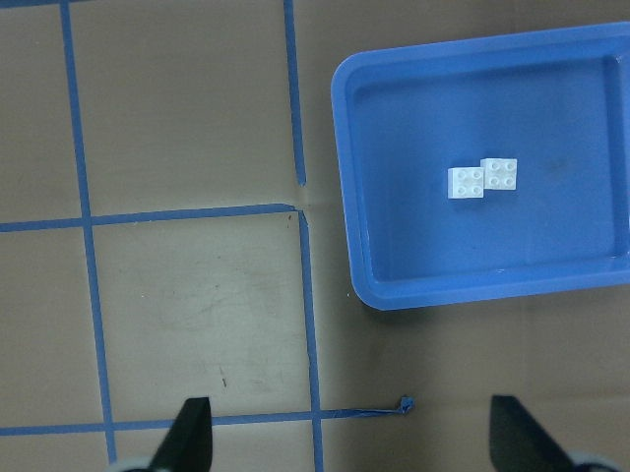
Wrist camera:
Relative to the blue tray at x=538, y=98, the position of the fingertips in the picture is lower.
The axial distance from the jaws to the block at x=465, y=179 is 32.9cm.
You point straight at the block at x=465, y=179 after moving 13.9cm right and 8.2cm up.
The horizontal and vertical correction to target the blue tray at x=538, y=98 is 22.1cm right and 16.8cm up.
